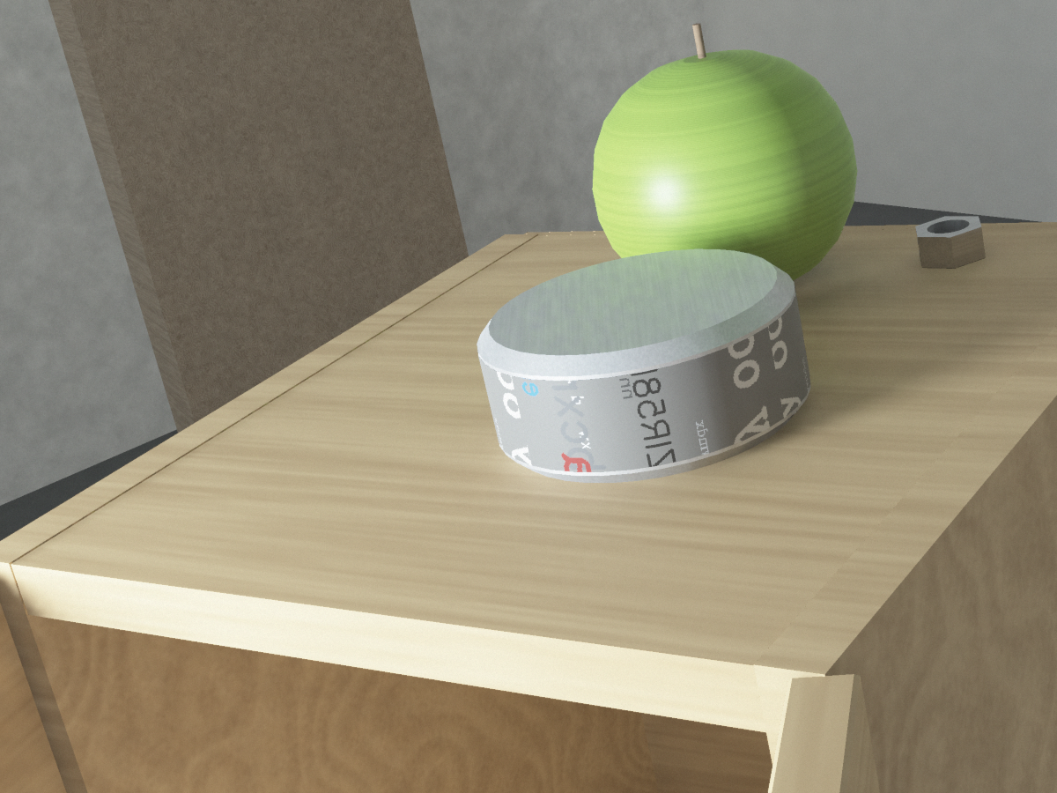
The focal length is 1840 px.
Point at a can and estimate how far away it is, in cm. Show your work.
Location: (646, 365)
Endpoints: (488, 398), (802, 335)
Apparent span = sqrt((802 - 488)^2 + (398 - 335)^2) = 320 px
Actual span: about 8.2 cm
Distance from the camera = focal length * actual span / apparent span = 1840 * 8.2 / 320 = 47.1 cm
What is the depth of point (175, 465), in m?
0.54
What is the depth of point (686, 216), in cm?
53.6
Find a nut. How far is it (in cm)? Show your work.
Location: (950, 241)
Endpoints: (919, 246), (982, 237)
Apparent span = sqrt((982 - 919)^2 + (246 - 237)^2) = 64 px
Actual span: about 1.9 cm
Distance from the camera = focal length * actual span / apparent span = 1840 * 1.9 / 64 = 54.6 cm
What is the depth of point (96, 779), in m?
0.53
